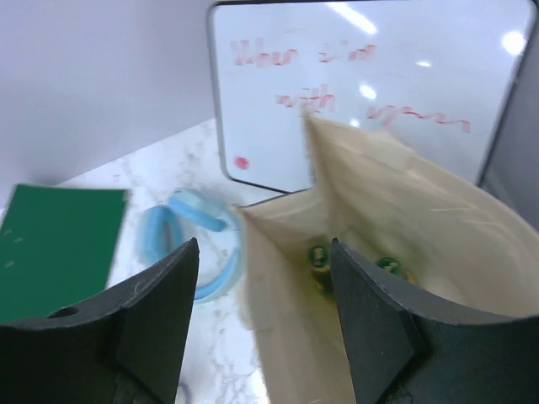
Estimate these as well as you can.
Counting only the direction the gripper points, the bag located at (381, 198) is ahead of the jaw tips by 0.146 meters.
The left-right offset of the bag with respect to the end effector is 0.121 meters to the right.
